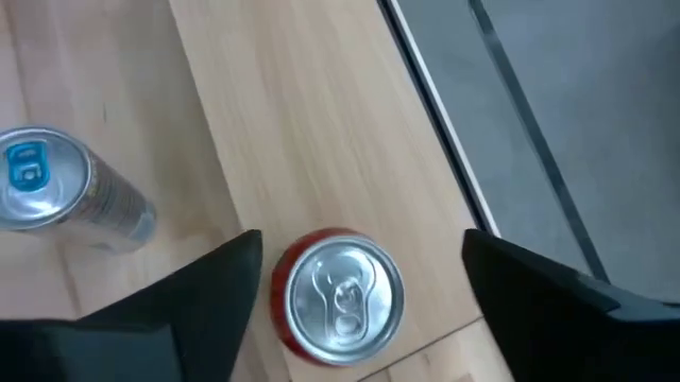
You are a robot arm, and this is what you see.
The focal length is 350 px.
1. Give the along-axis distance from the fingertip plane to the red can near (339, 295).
~2.6 cm
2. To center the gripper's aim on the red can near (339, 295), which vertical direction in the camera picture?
Down
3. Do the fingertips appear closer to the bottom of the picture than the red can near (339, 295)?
No
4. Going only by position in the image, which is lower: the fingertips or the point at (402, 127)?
The fingertips
